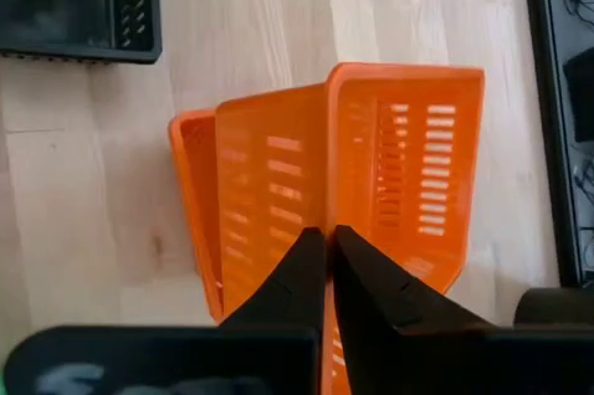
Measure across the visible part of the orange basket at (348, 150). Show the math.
True size: about 16.3 cm
Edges: (187, 205), (474, 167)
Apparent size = sqrt((474 - 187)^2 + (205 - 167)^2) = 290 px
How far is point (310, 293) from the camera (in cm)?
6.9
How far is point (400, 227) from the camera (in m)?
0.227
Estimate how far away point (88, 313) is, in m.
0.233
